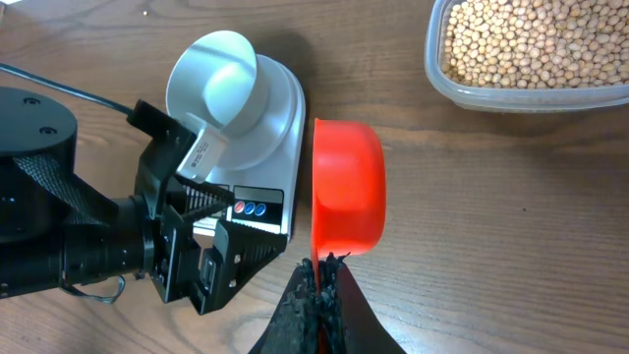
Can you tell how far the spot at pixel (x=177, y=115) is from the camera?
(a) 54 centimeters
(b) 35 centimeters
b
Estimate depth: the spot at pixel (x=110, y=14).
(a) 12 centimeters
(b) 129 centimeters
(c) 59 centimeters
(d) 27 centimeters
c
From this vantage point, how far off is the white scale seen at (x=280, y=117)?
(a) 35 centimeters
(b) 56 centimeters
a
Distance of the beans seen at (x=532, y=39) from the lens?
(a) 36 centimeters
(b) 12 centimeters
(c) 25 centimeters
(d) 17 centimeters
c
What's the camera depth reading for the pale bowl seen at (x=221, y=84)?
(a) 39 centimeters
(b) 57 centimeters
a
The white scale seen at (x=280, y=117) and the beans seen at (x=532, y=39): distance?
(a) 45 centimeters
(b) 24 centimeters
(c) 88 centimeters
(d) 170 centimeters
b
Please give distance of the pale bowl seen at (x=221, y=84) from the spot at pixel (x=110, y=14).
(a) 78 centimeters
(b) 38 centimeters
b
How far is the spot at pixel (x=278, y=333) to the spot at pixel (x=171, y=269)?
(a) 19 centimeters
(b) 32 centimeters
a
